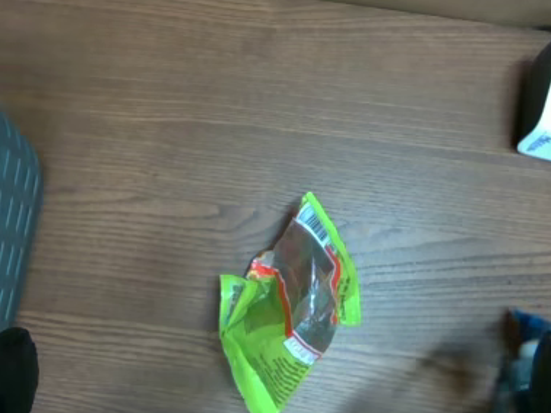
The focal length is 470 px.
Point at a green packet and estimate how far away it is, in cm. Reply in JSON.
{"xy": [287, 303], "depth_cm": 40.7}
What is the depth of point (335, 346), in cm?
45.4
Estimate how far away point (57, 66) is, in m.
0.512
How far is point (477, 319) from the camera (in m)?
0.468
